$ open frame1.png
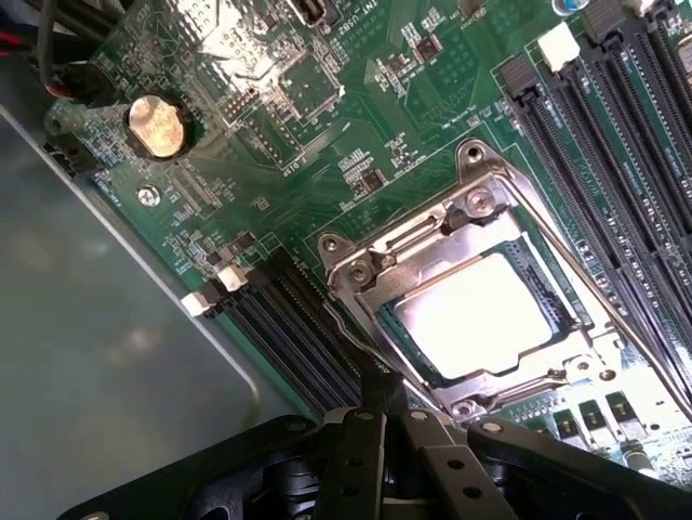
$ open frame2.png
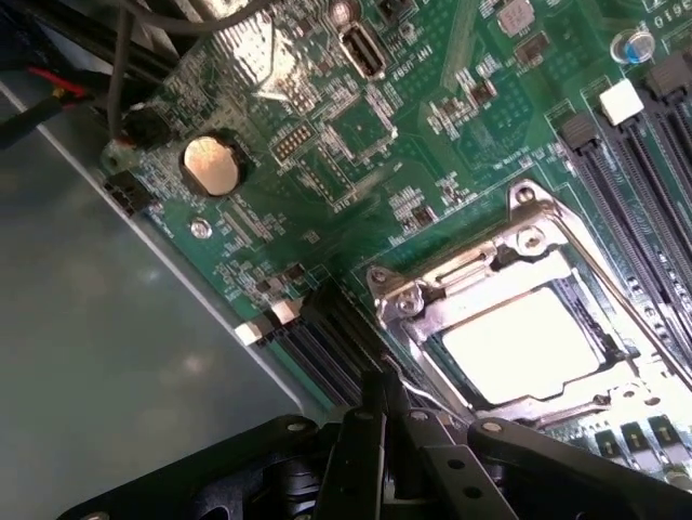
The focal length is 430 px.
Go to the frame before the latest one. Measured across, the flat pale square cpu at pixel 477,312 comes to 42 mm.
